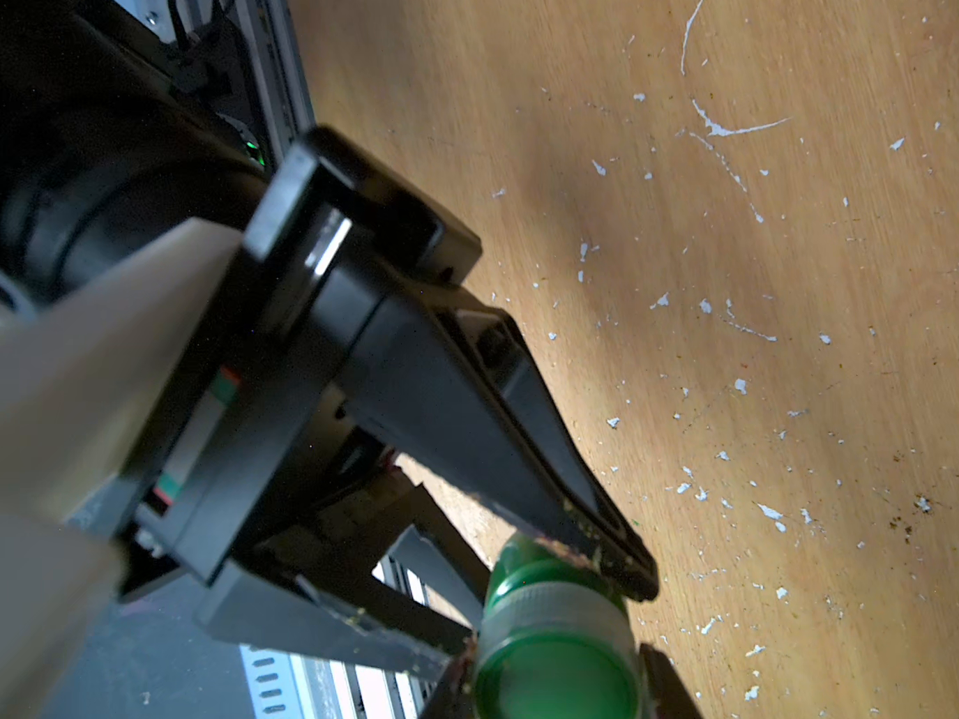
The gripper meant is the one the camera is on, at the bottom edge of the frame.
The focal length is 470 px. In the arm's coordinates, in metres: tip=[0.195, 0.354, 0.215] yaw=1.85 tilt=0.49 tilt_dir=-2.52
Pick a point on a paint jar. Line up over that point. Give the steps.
Paint jar: pixel (558, 657)
Spot straight below the gripper: (544, 681)
Error right in the image ≈ 0.004 m
Error up in the image ≈ 0.011 m
Image right, in the arm's axes = (cos(yaw), sin(yaw)) = (cos(1.85), sin(1.85)) = (-0.276, 0.961)
Image up, in the arm's axes = (-sin(yaw), cos(yaw)) = (-0.961, -0.276)
Move = error right × image right + error up × image up = 0.004 × (-0.276, 0.961) + 0.011 × (-0.961, -0.276) = (-0.012, 0.001) m
Target = tip + move = (0.195, 0.354) + (-0.012, 0.001) = (0.183, 0.355) m
Length of the move = √((-0.012)² + 0.001²) = 0.012 m
Lined up to begin with (within 0.02 m)? 0.012 < 0.02, so yes
